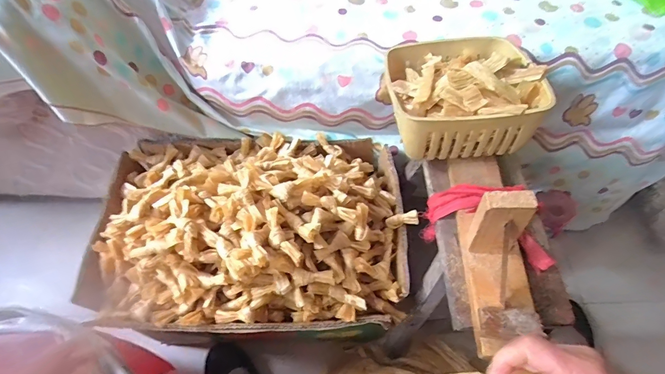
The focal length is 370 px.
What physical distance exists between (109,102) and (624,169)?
2.848 feet

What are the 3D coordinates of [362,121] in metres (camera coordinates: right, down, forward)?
(0.049, -0.109, 0.621)

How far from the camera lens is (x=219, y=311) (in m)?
0.49

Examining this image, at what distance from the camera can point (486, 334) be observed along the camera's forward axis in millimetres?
363

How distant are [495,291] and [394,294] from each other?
13.9 cm

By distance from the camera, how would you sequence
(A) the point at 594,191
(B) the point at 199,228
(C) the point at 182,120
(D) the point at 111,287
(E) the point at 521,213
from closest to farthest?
1. (E) the point at 521,213
2. (B) the point at 199,228
3. (D) the point at 111,287
4. (C) the point at 182,120
5. (A) the point at 594,191

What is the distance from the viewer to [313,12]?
23.97 inches

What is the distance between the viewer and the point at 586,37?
21.46 inches

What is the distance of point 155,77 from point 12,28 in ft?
0.58

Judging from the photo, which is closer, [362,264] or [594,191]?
[362,264]

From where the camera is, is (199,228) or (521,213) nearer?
(521,213)

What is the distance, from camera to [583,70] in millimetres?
552

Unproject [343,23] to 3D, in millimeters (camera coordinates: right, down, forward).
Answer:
(18, -259, 589)

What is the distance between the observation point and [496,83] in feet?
1.48

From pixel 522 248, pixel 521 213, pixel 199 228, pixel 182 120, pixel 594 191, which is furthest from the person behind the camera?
pixel 594 191

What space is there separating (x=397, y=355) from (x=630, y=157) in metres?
0.53

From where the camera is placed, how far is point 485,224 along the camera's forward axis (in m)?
0.37

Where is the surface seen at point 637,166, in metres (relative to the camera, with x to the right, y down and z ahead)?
(0.534, -0.036, 0.650)

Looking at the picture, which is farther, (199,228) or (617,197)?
(617,197)

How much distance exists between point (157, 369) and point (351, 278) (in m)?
0.35

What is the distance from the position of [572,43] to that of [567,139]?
0.16m

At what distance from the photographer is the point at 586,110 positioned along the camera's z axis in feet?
1.93

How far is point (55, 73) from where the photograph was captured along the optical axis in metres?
0.51
